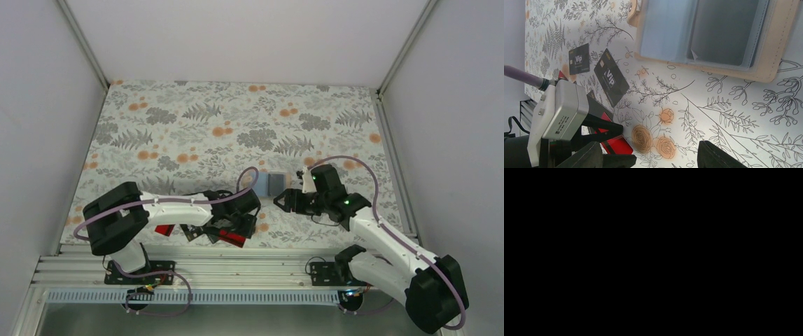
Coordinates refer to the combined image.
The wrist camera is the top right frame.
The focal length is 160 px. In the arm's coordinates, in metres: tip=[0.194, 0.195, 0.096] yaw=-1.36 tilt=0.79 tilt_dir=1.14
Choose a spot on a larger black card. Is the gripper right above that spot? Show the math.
Larger black card: pixel (612, 77)
Spot straight below the gripper: (709, 124)
Error right in the image ~ -0.155 m
Error up in the image ~ 0.058 m
Image right, in the arm's axes = (cos(yaw), sin(yaw)) = (cos(-1.36), sin(-1.36)) = (0.209, -0.978)
Image up, in the arm's axes = (-sin(yaw), cos(yaw)) = (0.978, 0.209)
Move = error right * image right + error up * image up = -0.155 * (0.209, -0.978) + 0.058 * (0.978, 0.209) = (0.024, 0.164) m
Goal = tip + move = (0.194, 0.195) + (0.024, 0.164) = (0.218, 0.359) m
Length of the move = sqrt(0.024**2 + 0.164**2) = 0.166 m
Lined up (within 0.02 m)? 0.166 >= 0.02, so no
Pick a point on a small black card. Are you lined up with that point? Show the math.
Small black card: pixel (578, 59)
Spot straight below the gripper: (709, 124)
Error right in the image ~ -0.264 m
Error up in the image ~ 0.103 m
Image right, in the arm's axes = (cos(yaw), sin(yaw)) = (cos(-1.36), sin(-1.36)) = (0.209, -0.978)
Image up, in the arm's axes = (-sin(yaw), cos(yaw)) = (0.978, 0.209)
Move = error right * image right + error up * image up = -0.264 * (0.209, -0.978) + 0.103 * (0.978, 0.209) = (0.046, 0.280) m
Goal = tip + move = (0.194, 0.195) + (0.046, 0.280) = (0.240, 0.475) m
Length of the move = sqrt(0.046**2 + 0.280**2) = 0.284 m
Lined up (within 0.02 m)? 0.284 >= 0.02, so no
